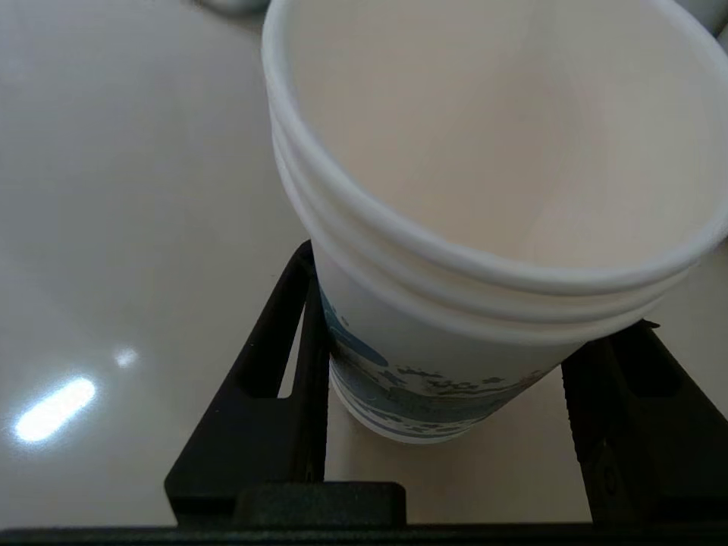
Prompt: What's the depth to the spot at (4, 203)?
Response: 0.195 metres

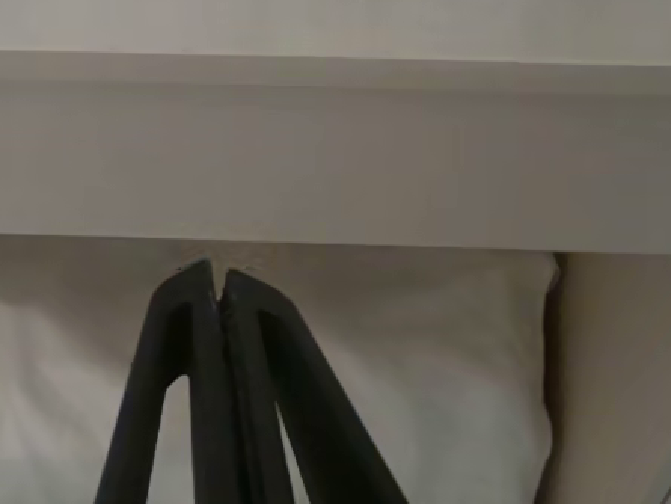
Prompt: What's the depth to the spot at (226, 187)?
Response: 0.459 metres

